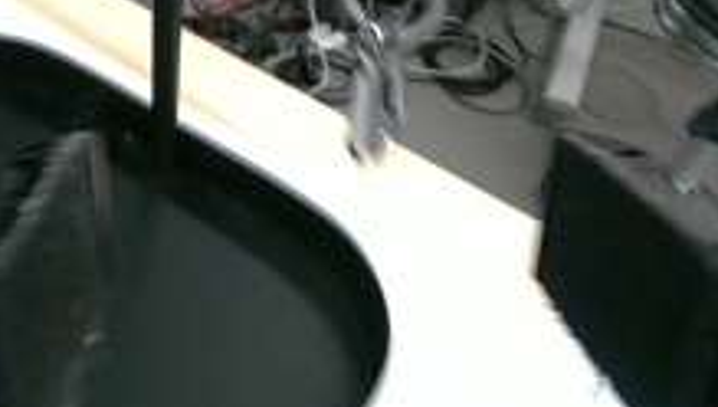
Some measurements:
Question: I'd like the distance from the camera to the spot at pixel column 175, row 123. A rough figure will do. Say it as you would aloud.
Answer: thirty-two centimetres

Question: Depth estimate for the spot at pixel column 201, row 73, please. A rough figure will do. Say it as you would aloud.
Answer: forty-three centimetres

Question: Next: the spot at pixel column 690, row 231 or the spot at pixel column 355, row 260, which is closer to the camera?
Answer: the spot at pixel column 690, row 231

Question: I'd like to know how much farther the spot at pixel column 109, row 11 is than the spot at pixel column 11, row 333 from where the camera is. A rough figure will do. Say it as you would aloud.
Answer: thirty-nine centimetres

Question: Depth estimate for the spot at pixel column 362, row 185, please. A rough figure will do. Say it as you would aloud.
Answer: forty centimetres

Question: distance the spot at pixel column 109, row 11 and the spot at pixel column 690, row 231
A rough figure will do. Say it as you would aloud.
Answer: forty-five centimetres

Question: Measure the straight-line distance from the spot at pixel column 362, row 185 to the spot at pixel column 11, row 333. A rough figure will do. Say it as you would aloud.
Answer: thirty-two centimetres

